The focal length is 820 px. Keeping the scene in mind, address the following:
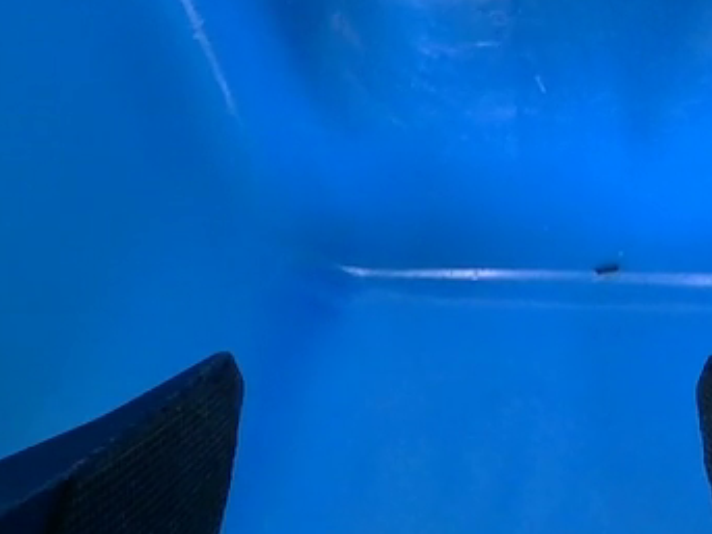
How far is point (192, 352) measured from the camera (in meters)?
0.19

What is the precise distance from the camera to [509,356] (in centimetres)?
20.1

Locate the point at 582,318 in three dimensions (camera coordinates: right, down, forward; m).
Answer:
(0.058, 0.013, 0.199)

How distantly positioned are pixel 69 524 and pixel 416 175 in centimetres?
11.8

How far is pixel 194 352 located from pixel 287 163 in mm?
49

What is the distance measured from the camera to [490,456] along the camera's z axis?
0.19 meters

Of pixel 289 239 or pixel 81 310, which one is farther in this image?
pixel 289 239

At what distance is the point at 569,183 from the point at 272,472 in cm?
10.1

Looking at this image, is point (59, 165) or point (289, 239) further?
point (289, 239)

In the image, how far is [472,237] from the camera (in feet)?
0.65

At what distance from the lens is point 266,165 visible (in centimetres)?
19.4

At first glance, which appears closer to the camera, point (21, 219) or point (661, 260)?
point (21, 219)

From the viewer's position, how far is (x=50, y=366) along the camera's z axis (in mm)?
153

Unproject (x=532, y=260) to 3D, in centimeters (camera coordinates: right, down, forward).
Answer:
(4.6, -0.2, 20.1)

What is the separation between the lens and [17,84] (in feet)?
0.46

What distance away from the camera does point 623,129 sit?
0.539 feet

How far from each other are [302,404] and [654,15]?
0.407ft

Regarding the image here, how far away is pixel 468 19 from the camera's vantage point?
15.2 cm

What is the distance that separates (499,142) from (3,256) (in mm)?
99

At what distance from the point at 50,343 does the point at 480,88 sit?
0.10 metres

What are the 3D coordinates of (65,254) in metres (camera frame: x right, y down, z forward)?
(-0.052, -0.002, 0.154)
